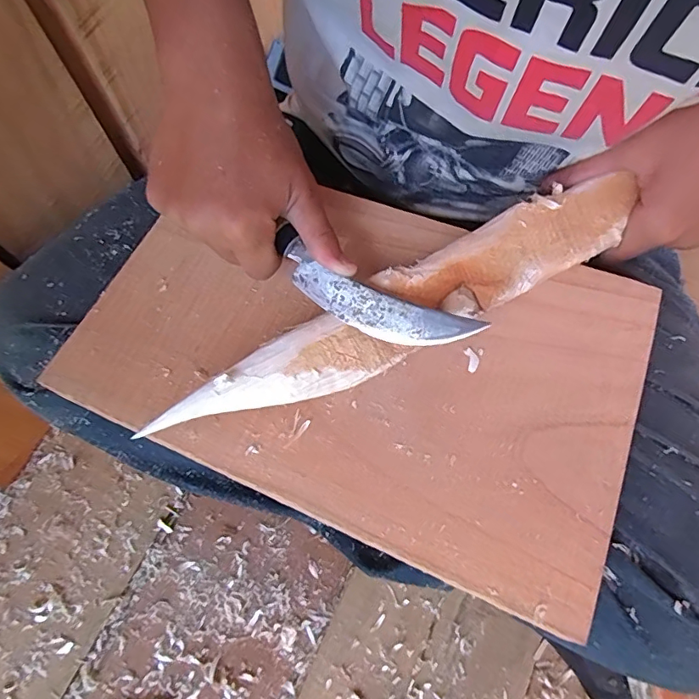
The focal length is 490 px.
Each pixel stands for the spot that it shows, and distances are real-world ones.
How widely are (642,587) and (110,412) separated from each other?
304mm

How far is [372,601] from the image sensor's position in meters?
0.452

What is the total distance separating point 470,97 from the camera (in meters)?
0.284

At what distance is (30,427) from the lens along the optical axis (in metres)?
0.480

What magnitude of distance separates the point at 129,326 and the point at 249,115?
0.492ft

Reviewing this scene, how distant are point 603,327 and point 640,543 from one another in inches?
4.78

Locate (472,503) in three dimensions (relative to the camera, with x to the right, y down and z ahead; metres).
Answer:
(0.064, 0.080, 0.257)

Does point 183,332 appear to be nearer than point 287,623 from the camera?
Yes

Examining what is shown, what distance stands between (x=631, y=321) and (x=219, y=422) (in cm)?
25.1

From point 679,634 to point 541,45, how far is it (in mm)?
298

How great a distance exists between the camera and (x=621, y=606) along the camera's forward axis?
10.17 inches

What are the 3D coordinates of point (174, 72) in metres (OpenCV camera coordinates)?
(-0.093, -0.147, 0.262)

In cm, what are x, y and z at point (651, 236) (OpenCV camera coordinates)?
(18.3, -6.9, 30.0)

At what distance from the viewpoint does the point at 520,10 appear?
0.231m

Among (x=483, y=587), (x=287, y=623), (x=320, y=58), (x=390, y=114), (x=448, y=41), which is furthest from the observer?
(x=287, y=623)

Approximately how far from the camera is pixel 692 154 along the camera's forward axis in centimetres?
27.8

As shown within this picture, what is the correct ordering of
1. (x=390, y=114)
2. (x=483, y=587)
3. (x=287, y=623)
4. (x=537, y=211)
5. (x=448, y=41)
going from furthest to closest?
(x=287, y=623), (x=390, y=114), (x=537, y=211), (x=448, y=41), (x=483, y=587)

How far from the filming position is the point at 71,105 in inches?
15.29

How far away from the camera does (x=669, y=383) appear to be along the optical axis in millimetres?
306

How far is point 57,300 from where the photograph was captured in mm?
339

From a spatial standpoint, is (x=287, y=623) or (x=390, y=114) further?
(x=287, y=623)

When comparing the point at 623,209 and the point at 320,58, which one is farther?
the point at 320,58

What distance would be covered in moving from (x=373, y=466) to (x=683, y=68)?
24.1 cm
